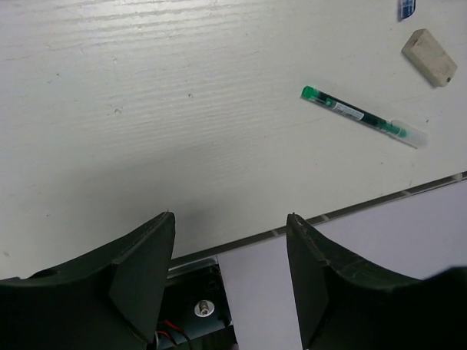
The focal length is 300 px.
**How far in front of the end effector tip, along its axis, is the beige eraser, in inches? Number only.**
6.6

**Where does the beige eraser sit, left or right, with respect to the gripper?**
right

